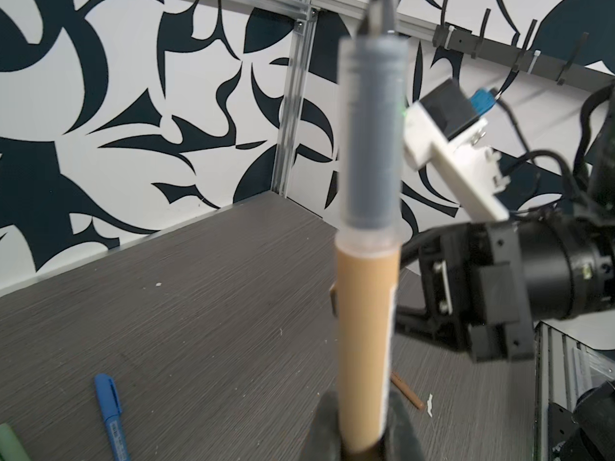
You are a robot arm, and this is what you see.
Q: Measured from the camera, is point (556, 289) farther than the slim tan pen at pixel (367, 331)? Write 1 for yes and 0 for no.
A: 1
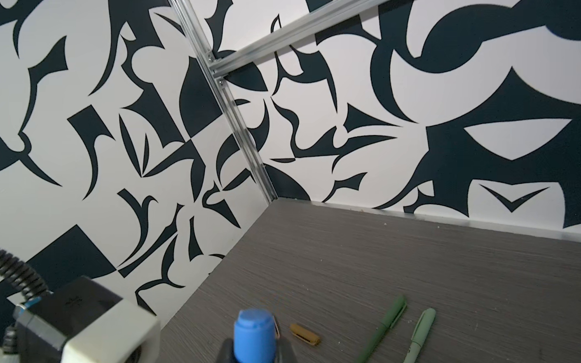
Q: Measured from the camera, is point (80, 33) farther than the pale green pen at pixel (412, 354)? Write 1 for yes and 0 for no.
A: 1
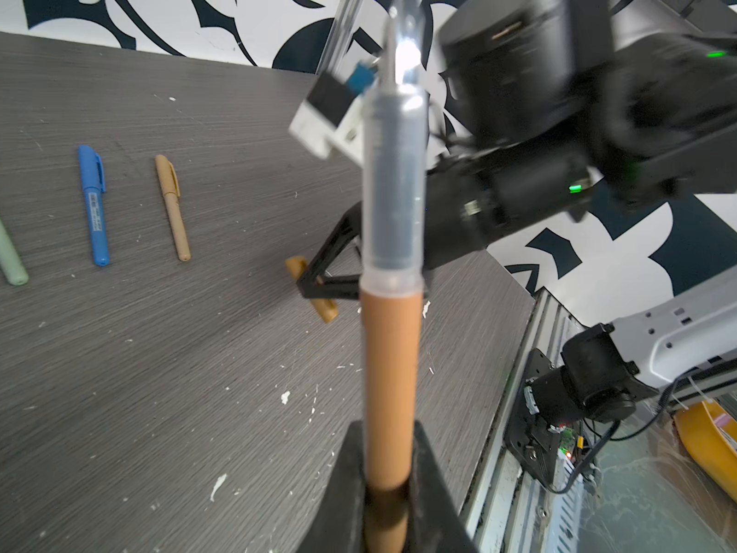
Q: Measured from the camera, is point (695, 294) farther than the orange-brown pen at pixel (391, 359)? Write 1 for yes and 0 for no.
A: 1
